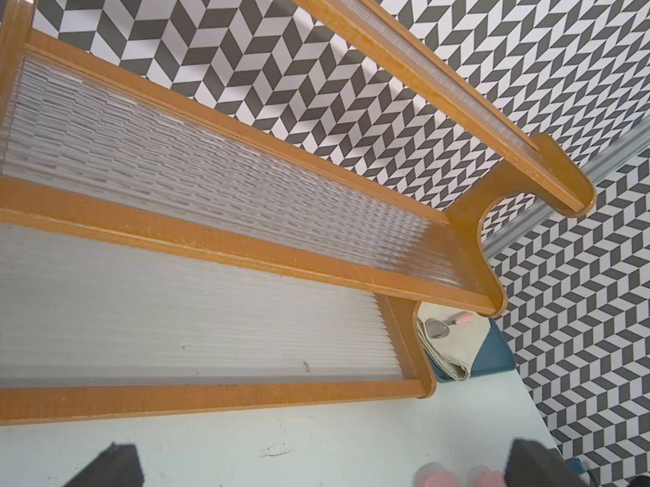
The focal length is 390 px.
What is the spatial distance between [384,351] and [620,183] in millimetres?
555

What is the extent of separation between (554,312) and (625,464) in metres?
0.248

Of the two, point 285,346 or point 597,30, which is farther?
point 597,30

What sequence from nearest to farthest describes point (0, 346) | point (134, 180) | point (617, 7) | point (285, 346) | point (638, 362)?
point (134, 180) → point (0, 346) → point (285, 346) → point (617, 7) → point (638, 362)

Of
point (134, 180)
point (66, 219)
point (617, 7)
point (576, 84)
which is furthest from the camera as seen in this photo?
point (576, 84)

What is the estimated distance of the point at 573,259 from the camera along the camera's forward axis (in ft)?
2.568

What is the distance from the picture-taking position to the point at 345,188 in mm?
399

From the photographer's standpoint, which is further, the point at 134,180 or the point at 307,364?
the point at 307,364

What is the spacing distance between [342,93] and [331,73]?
3.3cm

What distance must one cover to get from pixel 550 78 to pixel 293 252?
1.569 feet

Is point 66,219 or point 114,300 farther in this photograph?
point 114,300

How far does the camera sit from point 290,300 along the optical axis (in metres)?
0.474

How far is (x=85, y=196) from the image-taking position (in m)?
0.192

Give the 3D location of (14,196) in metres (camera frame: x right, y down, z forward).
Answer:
(-0.142, -0.020, 0.167)

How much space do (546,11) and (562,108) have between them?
0.619 ft

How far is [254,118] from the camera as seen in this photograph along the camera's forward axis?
17.60 inches

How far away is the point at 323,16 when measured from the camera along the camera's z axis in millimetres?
182

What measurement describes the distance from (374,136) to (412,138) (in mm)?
62

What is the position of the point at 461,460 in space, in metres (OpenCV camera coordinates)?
(0.179, 0.270, 0.545)

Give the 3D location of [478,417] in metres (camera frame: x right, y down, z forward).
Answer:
(0.232, 0.249, 0.624)

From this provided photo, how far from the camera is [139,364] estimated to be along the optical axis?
1.050 ft

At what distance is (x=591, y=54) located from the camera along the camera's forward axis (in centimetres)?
53.8

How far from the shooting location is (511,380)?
736 millimetres
